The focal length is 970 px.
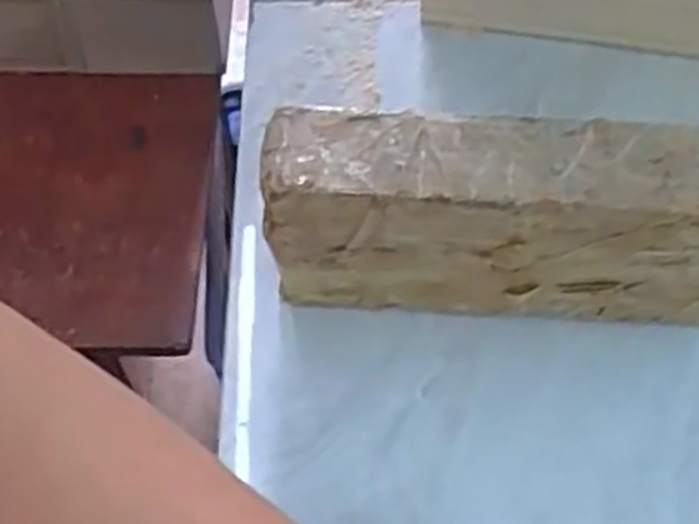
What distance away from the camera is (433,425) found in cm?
42.6

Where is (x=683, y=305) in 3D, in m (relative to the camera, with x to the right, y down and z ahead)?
(0.148, 0.019, 0.422)

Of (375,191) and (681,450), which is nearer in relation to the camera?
(375,191)

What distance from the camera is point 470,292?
0.429 meters

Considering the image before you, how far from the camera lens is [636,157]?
0.370m

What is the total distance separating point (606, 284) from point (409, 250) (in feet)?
0.287

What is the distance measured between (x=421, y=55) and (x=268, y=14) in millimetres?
92

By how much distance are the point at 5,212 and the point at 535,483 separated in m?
0.539

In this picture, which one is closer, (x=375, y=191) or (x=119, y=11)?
(x=375, y=191)

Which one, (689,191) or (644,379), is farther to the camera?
(644,379)

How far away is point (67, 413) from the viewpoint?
0.311 meters

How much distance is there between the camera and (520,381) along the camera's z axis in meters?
0.435

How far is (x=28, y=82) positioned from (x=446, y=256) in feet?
1.843

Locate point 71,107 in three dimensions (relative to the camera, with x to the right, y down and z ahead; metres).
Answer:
(-0.235, -0.131, 0.830)

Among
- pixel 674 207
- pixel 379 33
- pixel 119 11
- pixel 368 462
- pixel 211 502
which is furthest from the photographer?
pixel 119 11

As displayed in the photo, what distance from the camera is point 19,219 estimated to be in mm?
784

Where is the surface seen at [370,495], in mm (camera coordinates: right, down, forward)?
(9, 99, 412)

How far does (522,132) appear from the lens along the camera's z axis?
37.8 cm

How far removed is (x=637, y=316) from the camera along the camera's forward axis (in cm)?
43.7

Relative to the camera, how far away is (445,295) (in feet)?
1.422

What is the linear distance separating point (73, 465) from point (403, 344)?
0.593 ft

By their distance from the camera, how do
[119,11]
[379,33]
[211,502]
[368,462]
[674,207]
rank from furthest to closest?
[119,11], [379,33], [368,462], [674,207], [211,502]

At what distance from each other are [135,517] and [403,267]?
0.160 metres
